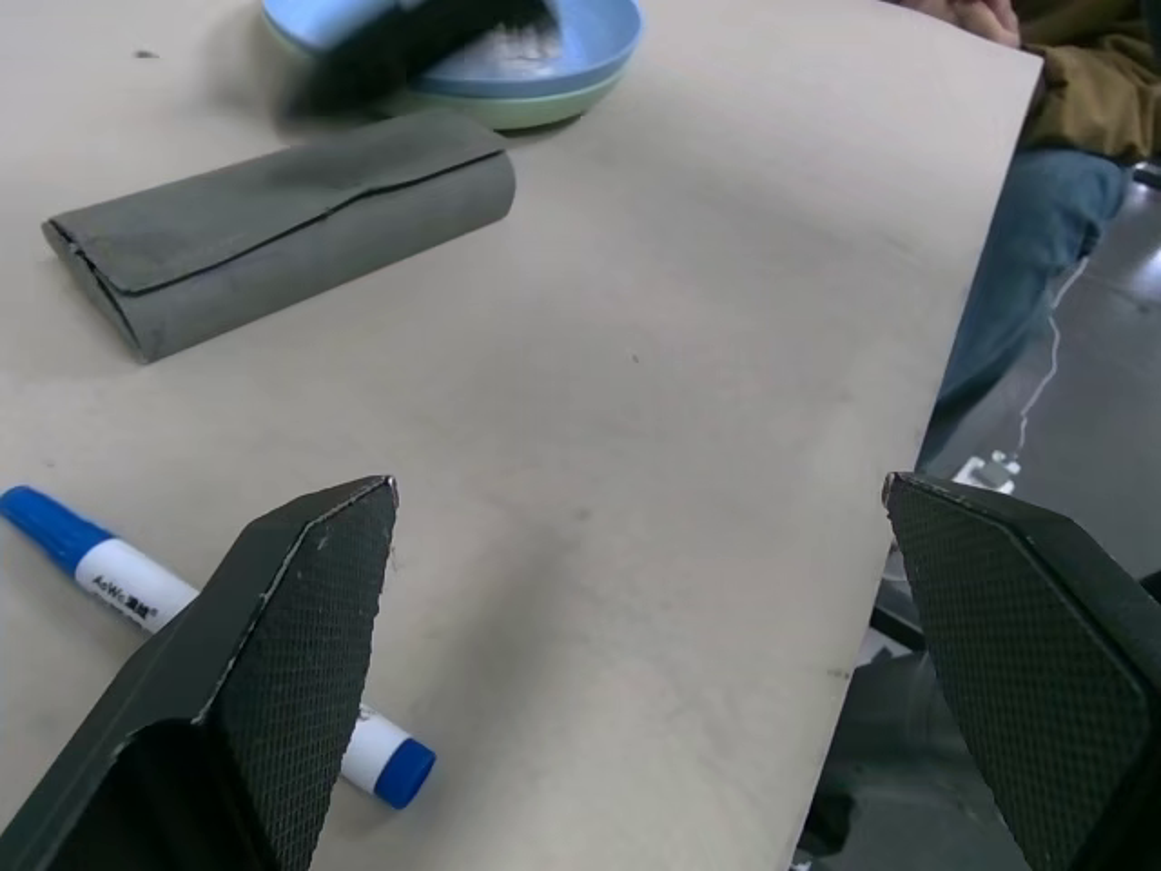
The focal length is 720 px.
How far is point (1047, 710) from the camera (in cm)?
6.7
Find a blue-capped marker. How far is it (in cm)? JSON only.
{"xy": [389, 763], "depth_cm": 14.2}
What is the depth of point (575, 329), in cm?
26.0
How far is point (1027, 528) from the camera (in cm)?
7.4
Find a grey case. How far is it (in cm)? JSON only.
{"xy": [184, 262], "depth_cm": 22.2}
